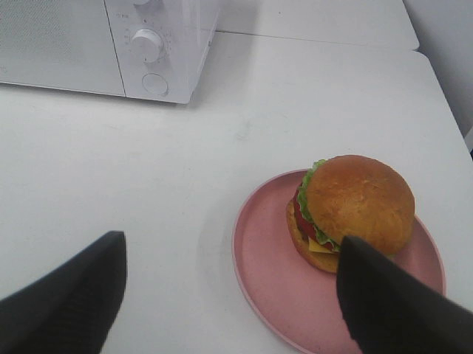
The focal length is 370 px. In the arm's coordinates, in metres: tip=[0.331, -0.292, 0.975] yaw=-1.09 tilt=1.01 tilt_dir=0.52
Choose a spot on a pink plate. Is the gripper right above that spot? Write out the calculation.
Pink plate: pixel (273, 288)
Spot straight below the gripper: below the image
Gap right in the image ≈ 0.027 m
Gap up in the image ≈ 0.068 m
Image right, in the arm's axes = (cos(yaw), sin(yaw)) = (cos(-1.09), sin(-1.09)) = (0.462, -0.887)
Image up, in the arm's axes = (-sin(yaw), cos(yaw)) = (0.887, 0.462)
Move = gap right × image right + gap up × image up = 0.027 × (0.462, -0.887) + 0.068 × (0.887, 0.462) = (0.073, 0.007) m
Target = tip + move = (0.331, -0.292) + (0.073, 0.007) = (0.404, -0.285) m
Length of the move = √(0.073² + 0.007²) = 0.073 m
Lined up (within 0.02 m)? 0.073 ≥ 0.02, so no
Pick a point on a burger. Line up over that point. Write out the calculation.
Burger: pixel (358, 203)
Spot straight below the gripper: below the image
Gap right in the image ≈ 0.098 m
Gap up in the image ≈ 0.111 m
Image right, in the arm's axes = (cos(yaw), sin(yaw)) = (cos(-1.09), sin(-1.09)) = (0.462, -0.887)
Image up, in the arm's axes = (-sin(yaw), cos(yaw)) = (0.887, 0.462)
Move = gap right × image right + gap up × image up = 0.098 × (0.462, -0.887) + 0.111 × (0.887, 0.462) = (0.144, -0.036) m
Target = tip + move = (0.331, -0.292) + (0.144, -0.036) = (0.475, -0.328) m
Length of the move = √(0.144² + (-0.036)²) = 0.148 m
Lined up before the move (within 0.02 m)? 0.148 ≥ 0.02, so no
